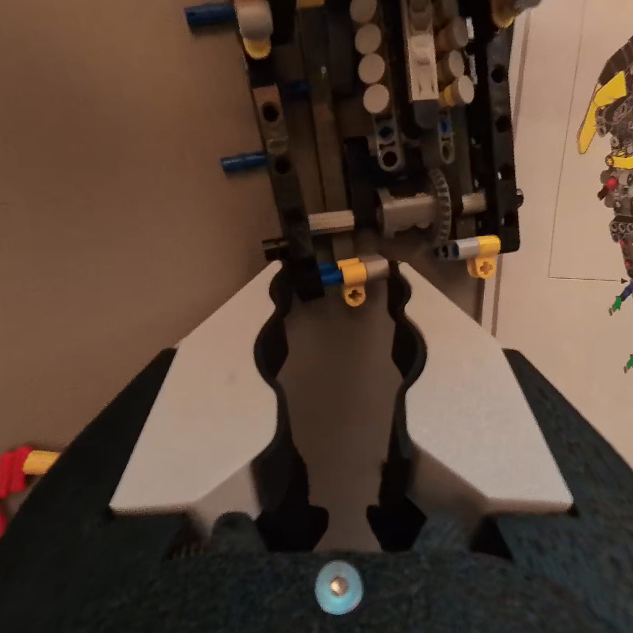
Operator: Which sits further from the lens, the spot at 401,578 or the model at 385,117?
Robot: The model at 385,117.
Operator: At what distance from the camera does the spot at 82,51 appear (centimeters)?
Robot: 14 cm.
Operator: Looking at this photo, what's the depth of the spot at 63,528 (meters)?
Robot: 0.06 m.
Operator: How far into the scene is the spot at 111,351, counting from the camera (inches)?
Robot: 6 in.
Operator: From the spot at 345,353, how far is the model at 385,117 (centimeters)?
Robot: 9 cm.
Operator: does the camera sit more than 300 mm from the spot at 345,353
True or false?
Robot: False.
